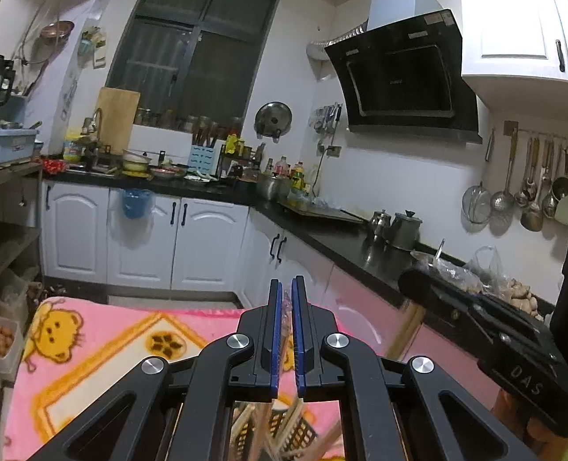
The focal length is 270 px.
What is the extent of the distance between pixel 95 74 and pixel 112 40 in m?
0.28

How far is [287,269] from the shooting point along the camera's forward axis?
119.5 centimetres

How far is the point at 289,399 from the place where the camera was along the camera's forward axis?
17.40 inches

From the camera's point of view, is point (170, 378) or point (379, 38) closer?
point (170, 378)

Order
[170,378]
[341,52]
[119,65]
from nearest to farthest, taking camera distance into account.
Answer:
[170,378] < [341,52] < [119,65]

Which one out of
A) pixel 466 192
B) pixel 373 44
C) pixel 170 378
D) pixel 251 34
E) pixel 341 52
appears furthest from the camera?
pixel 251 34

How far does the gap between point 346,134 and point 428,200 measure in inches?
32.62

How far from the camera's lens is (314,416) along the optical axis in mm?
411

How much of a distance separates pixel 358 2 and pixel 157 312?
2590 mm

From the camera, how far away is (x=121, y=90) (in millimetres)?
1471

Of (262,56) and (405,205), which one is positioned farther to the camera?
(262,56)

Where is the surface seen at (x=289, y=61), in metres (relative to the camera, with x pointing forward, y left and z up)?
(1.968, -0.051, 1.414)

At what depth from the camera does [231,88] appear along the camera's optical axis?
192.6 cm

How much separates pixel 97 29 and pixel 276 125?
1.61 meters

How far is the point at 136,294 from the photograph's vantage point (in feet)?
4.77

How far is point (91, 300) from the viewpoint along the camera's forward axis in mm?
1236

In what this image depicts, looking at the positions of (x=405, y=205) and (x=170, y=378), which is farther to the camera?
(x=405, y=205)

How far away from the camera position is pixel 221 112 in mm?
1938

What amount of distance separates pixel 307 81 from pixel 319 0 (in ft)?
3.09

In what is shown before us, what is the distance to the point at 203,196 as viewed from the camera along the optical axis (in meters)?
1.47

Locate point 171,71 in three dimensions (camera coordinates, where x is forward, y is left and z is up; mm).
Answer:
(1736, 885, 1240)

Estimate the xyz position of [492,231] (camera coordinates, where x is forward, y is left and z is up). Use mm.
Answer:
(878, -858, -11)

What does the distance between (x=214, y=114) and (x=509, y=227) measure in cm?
202.2
